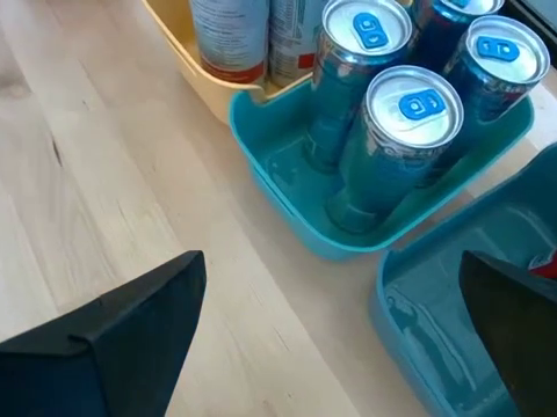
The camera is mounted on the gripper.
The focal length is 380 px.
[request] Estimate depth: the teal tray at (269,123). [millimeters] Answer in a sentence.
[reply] The z-distance from the camera to the teal tray at (269,123) is 305 mm.
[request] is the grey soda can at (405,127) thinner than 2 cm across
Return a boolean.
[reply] false
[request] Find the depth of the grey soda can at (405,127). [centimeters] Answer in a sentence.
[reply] The distance between the lens and the grey soda can at (405,127) is 18.7 cm.
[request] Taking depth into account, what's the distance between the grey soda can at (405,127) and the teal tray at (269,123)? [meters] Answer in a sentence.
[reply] Between the grey soda can at (405,127) and the teal tray at (269,123), the distance is 0.144 m.
